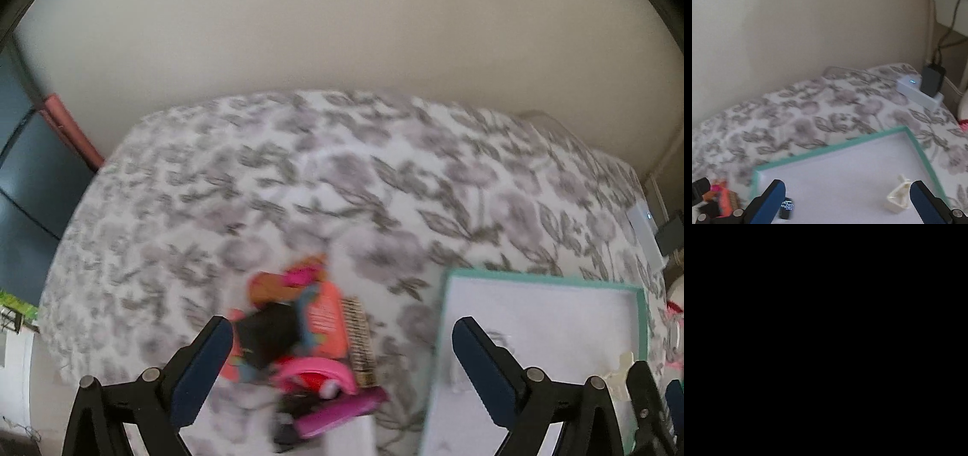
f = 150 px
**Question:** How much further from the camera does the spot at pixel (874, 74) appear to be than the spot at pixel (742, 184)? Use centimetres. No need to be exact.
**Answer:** By about 17 centimeters.

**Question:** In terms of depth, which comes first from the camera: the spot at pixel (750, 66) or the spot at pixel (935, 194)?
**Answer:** The spot at pixel (935, 194) is nearer.

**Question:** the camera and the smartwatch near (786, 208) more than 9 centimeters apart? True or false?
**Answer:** True.

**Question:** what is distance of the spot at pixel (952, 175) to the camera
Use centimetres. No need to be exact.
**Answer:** Depth: 18 centimeters.

